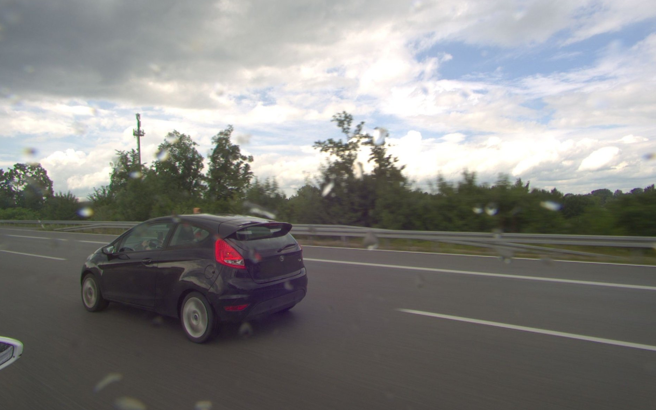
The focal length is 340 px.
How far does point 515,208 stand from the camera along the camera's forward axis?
18621 mm

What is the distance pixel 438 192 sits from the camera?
19.7 meters

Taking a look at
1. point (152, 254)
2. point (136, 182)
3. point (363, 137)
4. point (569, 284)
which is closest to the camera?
point (152, 254)

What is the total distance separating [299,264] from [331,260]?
367mm

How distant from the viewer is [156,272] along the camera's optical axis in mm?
4309

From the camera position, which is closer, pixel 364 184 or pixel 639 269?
pixel 639 269

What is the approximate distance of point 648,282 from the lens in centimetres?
714

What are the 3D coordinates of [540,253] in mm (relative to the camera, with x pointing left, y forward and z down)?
(-8734, 14148, 1927)

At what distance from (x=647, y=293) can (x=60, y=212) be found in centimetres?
5590

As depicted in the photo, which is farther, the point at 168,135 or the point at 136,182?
the point at 168,135

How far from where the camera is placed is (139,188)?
3411 cm

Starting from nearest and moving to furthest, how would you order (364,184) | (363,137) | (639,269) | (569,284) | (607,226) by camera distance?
(569,284)
(639,269)
(607,226)
(364,184)
(363,137)

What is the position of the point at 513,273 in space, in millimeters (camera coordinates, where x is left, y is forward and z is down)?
(-4409, 8181, 1563)

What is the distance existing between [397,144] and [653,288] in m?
24.8

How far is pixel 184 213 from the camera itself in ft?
97.8

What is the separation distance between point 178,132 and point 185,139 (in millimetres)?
2128

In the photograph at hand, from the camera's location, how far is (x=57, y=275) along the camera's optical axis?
803 centimetres

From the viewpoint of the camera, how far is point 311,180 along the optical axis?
75.1 ft

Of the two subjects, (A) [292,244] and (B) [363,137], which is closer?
(A) [292,244]

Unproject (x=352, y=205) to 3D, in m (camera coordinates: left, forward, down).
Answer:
(-1.53, 21.79, 0.01)

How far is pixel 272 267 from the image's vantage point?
3.24 meters

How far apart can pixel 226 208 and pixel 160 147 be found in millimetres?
26948

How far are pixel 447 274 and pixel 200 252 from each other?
6019mm
